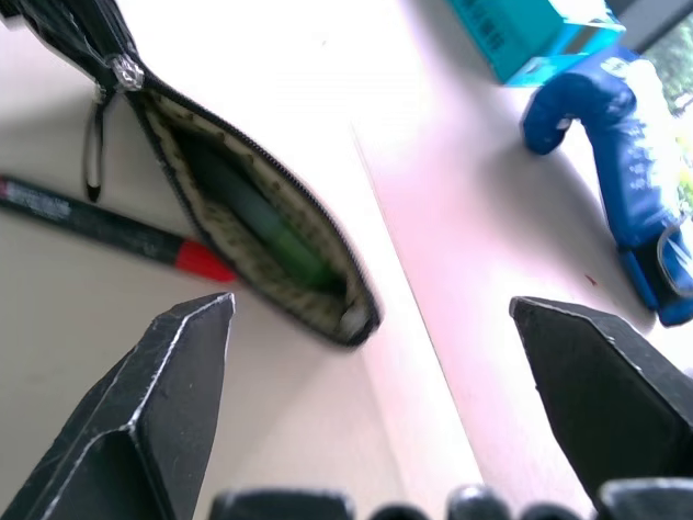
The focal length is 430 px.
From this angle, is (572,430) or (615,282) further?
(615,282)

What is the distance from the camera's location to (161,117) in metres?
0.19

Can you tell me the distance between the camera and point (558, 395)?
0.276ft

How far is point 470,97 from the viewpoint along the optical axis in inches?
16.60

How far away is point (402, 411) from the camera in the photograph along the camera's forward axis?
9.37 inches

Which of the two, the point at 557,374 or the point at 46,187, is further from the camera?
the point at 46,187

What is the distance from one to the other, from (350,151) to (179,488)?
0.28m

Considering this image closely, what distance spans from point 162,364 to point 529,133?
0.43 m

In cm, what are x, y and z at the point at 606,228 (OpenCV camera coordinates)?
(24.8, -3.0, 41.2)

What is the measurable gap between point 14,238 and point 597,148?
0.44 m

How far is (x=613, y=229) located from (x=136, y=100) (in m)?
0.40

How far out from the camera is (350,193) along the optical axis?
0.30 m

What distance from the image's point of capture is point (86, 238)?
206 millimetres

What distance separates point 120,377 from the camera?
0.209ft

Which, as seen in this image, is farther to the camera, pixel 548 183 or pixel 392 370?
pixel 548 183

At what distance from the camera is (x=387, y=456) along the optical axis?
22.3 cm

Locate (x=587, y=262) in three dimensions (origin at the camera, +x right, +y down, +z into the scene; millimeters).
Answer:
(206, 2, 371)
